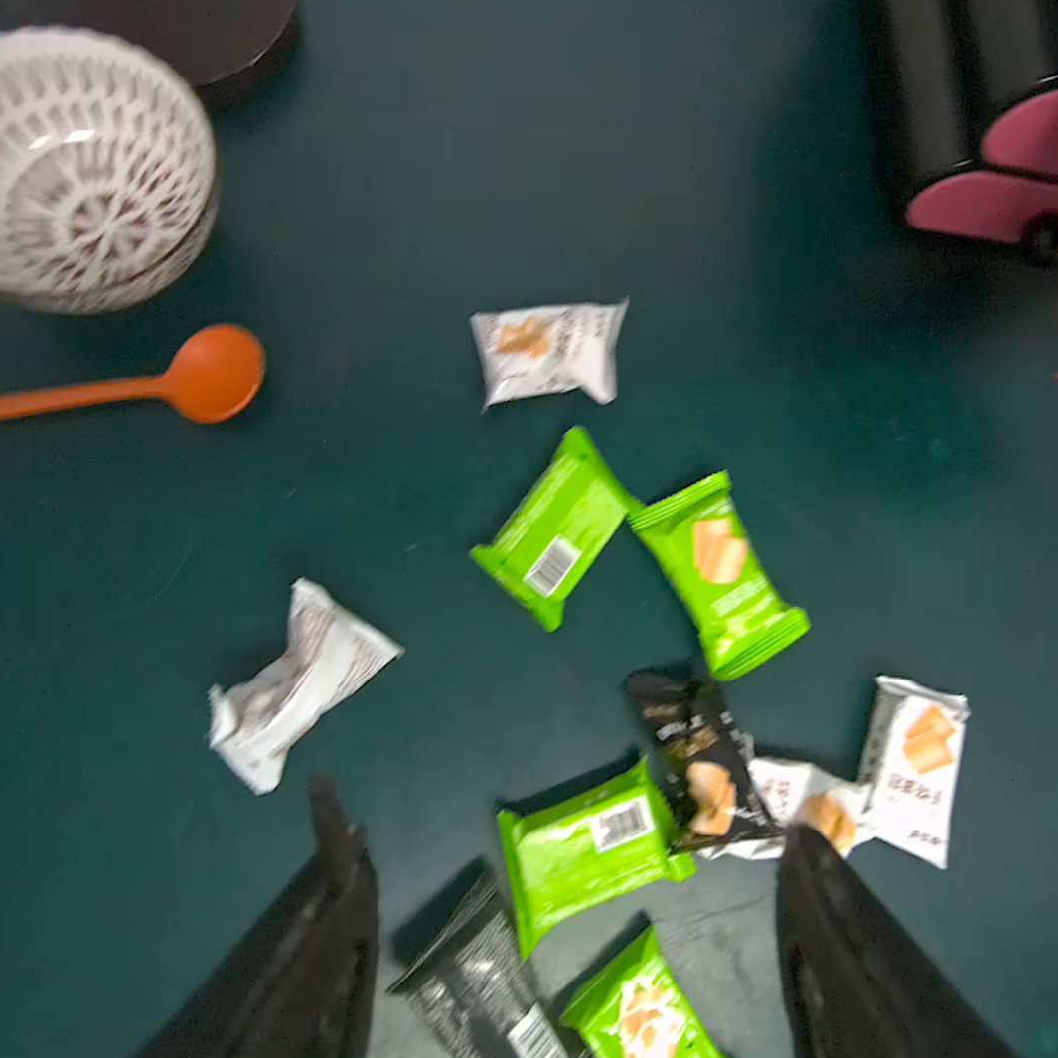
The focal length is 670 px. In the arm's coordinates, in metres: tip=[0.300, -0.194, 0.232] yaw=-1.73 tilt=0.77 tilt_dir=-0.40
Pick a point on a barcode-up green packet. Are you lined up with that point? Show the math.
Barcode-up green packet: at (567, 518)
Going straight down, the gripper lands at: (470, 739)
Gap right in the picture ≈ 0.041 m
Gap up in the picture ≈ 0.095 m
Picture right, in the arm's axes = (cos(yaw), sin(yaw)) = (cos(-1.73), sin(-1.73)) = (-0.159, -0.987)
Picture up, in the arm's axes = (-sin(yaw), cos(yaw)) = (0.987, -0.159)
Move = gap right × picture right + gap up × picture up = 0.041 × (-0.159, -0.987) + 0.095 × (0.987, -0.159) = (0.087, -0.056) m
New position = tip + move = (0.300, -0.194) + (0.087, -0.056) = (0.387, -0.250) m
Distance to move = √(0.087² + (-0.056)²) = 0.103 m
Lined up (within 0.02 m)? 0.103 ≥ 0.02, so no
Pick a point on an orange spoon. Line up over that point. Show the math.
Orange spoon: at (217, 373)
Going straight down, the gripper lands at: (470, 739)
Gap right in the picture ≈ -0.119 m
Gap up in the picture ≈ 0.149 m
Picture right, in the arm's axes = (cos(yaw), sin(yaw)) = (cos(-1.73), sin(-1.73)) = (-0.159, -0.987)
Picture up, in the arm's axes = (-sin(yaw), cos(yaw)) = (0.987, -0.159)
Move = gap right × picture right + gap up × picture up = -0.119 × (-0.159, -0.987) + 0.149 × (0.987, -0.159) = (0.166, 0.094) m
New position = tip + move = (0.300, -0.194) + (0.166, 0.094) = (0.466, -0.100) m
Distance to move = √(0.166² + 0.094²) = 0.191 m
Lined up before the move (within 0.02 m)? 0.191 ≥ 0.02, so no
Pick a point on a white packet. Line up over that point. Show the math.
White packet: at (343, 650)
Going straight down, the gripper lands at: (470, 739)
Gap right in the picture ≈ -0.055 m
Gap up in the picture ≈ 0.036 m
Picture right, in the arm's axes = (cos(yaw), sin(yaw)) = (cos(-1.73), sin(-1.73)) = (-0.159, -0.987)
Picture up, in the arm's axes = (-sin(yaw), cos(yaw)) = (0.987, -0.159)
Move = gap right × picture right + gap up × picture up = -0.055 × (-0.159, -0.987) + 0.036 × (0.987, -0.159) = (0.044, 0.049) m
New position = tip + move = (0.300, -0.194) + (0.044, 0.049) = (0.344, -0.145) m
Distance to move = √(0.044² + 0.049²) = 0.066 m
Lined up before the move (within 0.02 m)? 0.066 ≥ 0.02, so no
